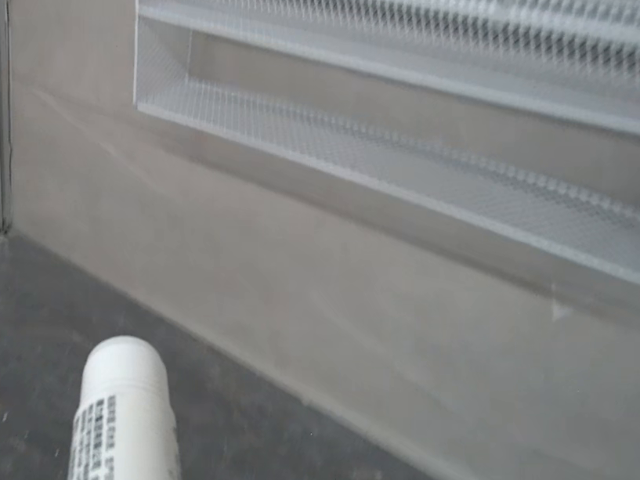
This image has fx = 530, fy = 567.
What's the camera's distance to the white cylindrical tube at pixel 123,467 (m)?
I'd say 0.090 metres.
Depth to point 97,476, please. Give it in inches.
Approximately 3.5 inches.
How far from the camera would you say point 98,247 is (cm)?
About 75.0 centimetres from the camera.
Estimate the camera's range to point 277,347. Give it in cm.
Depth: 68.8 centimetres.
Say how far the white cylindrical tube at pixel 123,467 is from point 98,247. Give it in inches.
Around 28.5 inches, point to point.
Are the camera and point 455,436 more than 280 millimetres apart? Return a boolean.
True
